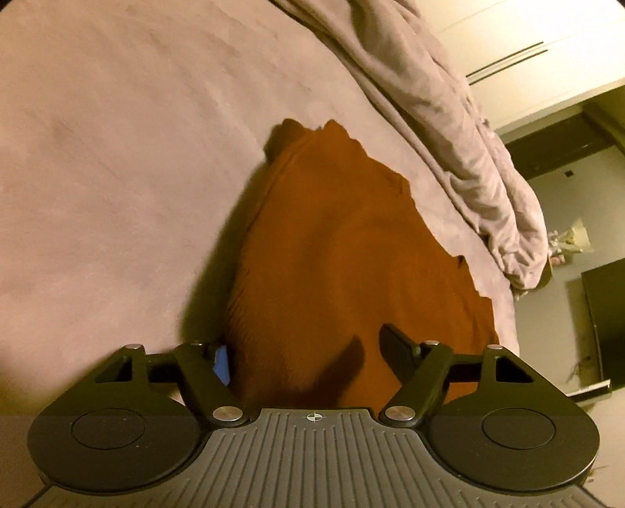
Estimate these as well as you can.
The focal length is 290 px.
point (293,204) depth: 16.6 centimeters.
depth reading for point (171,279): 12.6 centimeters.
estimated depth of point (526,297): 182.1 centimeters.
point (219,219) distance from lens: 15.6 centimeters.
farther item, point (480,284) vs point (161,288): Point (480,284).
